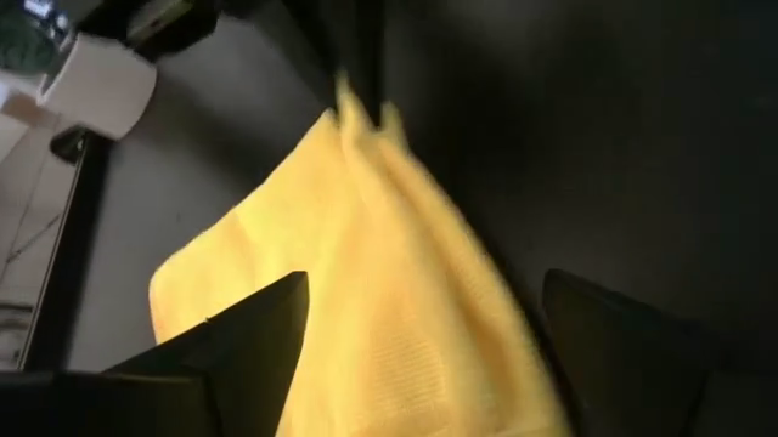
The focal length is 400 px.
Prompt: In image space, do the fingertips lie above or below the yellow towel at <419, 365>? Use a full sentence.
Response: The fingertips appear above the yellow towel at <419, 365> in the picture.

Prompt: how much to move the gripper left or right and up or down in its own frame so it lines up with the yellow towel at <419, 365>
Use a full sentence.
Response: To center the yellow towel at <419, 365> on the tool axis, the gripper moves 0.1cm left and 3.6cm down.

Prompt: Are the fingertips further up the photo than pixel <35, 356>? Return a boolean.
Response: True.

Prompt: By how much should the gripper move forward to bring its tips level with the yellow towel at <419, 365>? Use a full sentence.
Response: In the pointing direction, the distance still to close between the jaws and the yellow towel at <419, 365> is 1.2cm.

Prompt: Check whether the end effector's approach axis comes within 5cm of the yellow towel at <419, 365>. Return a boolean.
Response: true

